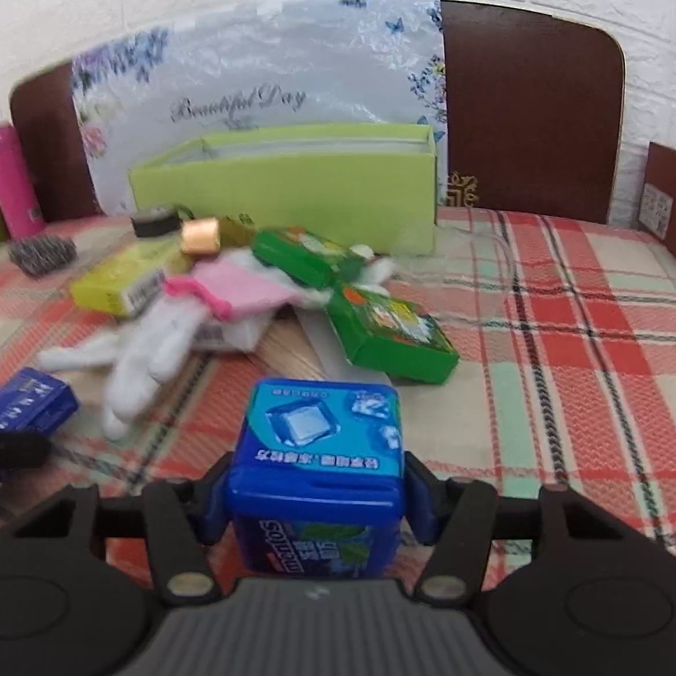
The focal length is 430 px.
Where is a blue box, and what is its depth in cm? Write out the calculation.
Position in the image: (316, 500)
Edge pixels: (230, 473), (402, 484)
Size in pixels = √((402 - 230)² + (484 - 473)²) = 172 px
True size ≈ 4.5 cm
Distance = focal length × true size / size in pixels = 430 × 4.5 / 172 = 11.2 cm
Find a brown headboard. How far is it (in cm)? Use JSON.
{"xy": [536, 85], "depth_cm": 35.5}
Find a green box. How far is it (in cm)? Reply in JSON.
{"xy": [345, 182], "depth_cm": 32.3}
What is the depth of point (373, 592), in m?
0.056
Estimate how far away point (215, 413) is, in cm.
23.1
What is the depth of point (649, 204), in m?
0.378
